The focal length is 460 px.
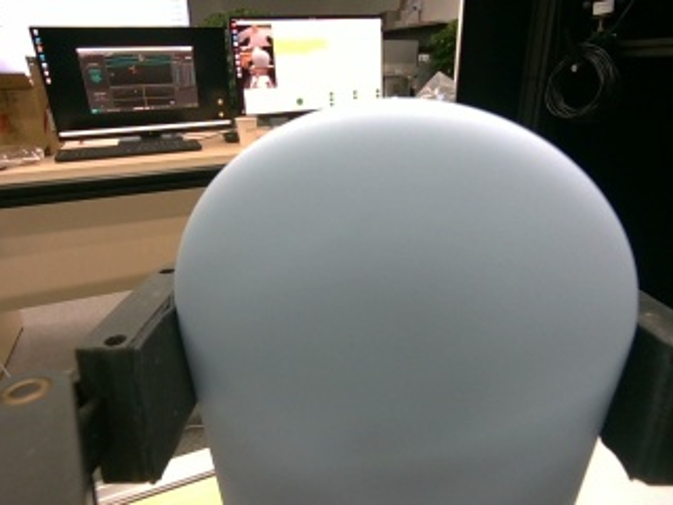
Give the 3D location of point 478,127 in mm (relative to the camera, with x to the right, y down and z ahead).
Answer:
(21, -19, 67)

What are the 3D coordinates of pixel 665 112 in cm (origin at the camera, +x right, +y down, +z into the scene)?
(74.5, -31.7, 102.1)

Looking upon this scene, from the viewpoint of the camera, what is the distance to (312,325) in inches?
2.69

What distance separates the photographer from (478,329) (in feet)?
0.219

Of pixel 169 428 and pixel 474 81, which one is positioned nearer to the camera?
pixel 169 428

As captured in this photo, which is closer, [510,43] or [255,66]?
[510,43]

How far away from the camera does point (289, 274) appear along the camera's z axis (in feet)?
0.221

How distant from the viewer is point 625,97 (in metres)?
1.086

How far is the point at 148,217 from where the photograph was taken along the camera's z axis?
150.5 centimetres

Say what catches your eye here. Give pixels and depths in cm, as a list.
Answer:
- blue brush (409, 306): 6.6 cm

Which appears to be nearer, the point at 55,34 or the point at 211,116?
the point at 55,34

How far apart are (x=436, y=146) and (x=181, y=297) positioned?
0.048 metres

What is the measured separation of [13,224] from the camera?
4.396 ft

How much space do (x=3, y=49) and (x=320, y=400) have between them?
477.7 centimetres

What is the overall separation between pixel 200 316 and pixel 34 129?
1744mm

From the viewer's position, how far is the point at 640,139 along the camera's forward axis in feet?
3.530

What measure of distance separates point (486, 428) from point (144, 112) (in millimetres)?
1858

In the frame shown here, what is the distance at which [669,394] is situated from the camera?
0.231 feet
